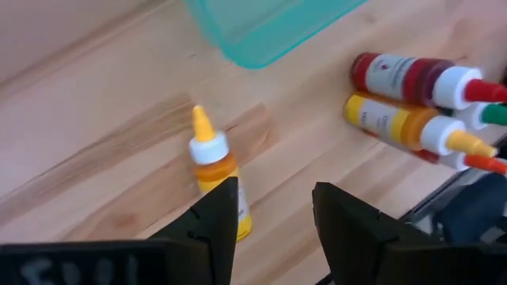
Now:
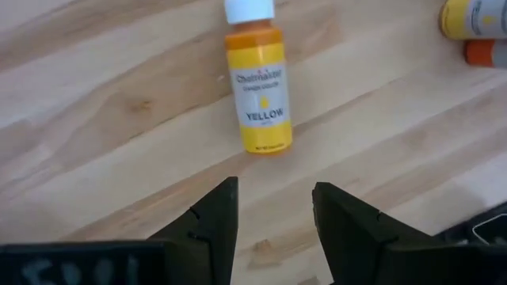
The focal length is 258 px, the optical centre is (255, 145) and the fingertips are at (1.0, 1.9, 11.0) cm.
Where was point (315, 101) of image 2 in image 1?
[264, 184]
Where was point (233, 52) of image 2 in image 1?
[202, 182]
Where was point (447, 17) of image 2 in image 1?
[348, 115]
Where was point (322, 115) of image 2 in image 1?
[271, 191]
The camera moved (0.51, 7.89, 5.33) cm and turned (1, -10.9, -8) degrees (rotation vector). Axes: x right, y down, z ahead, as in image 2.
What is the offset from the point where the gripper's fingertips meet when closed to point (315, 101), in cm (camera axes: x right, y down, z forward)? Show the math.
Same point in image 1: (264, 184)
Lens distortion: small
With the camera's turn undone = (264, 184) rotated by (-1, 10.9, 8) degrees = (308, 194)
Shift in y = 194 - 101 = 93 px
Pixels from centre = 194 - 145 = 49 px
Depth = (focal length * move down - pixels from centre * move ahead) / shift = (258 * 7.89 - 49 * 5.33) / 93 = (2035.62 - 261.17) / 93 = 1774.45 / 93 = 19.1 cm
Right of the camera = (x - centre x) * depth / focal length = (315 - 255) * 19.1 / 258 = 4.4 cm
Down from the camera = (y - centre y) * depth / focal length = (101 - 145) * 19.1 / 258 = -3.3 cm
From the fingertips = (right, down, depth) - fingertips = (4.4, -3.3, 19.1) - (1.0, 1.9, 11.0) = (3.4, -5.2, 8.1) cm
Between the fingers? no
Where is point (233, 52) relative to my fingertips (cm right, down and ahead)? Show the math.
Same point in image 1: (202, 182)
Lens distortion: small
With the camera's turn undone = (202, 182) rotated by (-1, 10.9, 8) degrees = (247, 182)
Shift in y = 182 - 52 = 130 px
Pixels from centre = 182 - 145 = 37 px
Depth = (focal length * move down - pixels from centre * move ahead) / shift = (258 * 7.89 - 37 * 5.33) / 130 = (2035.62 - 197.21) / 130 = 1838.41 / 130 = 14.1 cm
Right of the camera = (x - centre x) * depth / focal length = (233 - 255) * 14.1 / 258 = -1.2 cm
Down from the camera = (y - centre y) * depth / focal length = (52 - 145) * 14.1 / 258 = -5.1 cm
From the fingertips = (right, down, depth) - fingertips = (-1.2, -5.1, 14.1) - (1.0, 1.9, 11.0) = (-2.2, -7.0, 3.1) cm
Between the fingers? no
